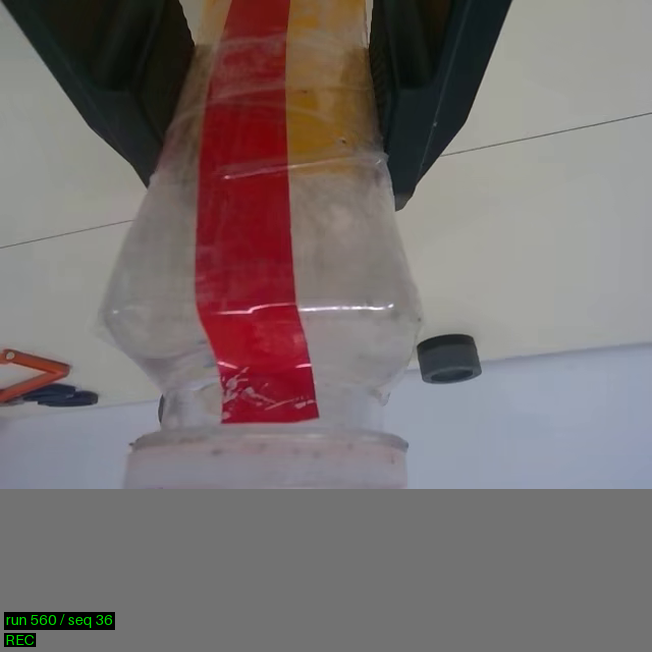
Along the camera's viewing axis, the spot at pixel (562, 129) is 19 cm out.
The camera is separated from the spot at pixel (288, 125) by 6 cm.
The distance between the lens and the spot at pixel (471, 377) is 44 cm.
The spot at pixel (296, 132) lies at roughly 6 cm from the camera.
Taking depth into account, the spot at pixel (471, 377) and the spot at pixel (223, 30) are 45 cm apart.
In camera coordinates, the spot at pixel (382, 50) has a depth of 6 cm.
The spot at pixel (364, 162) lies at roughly 6 cm from the camera.
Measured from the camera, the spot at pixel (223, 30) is 7 cm away.
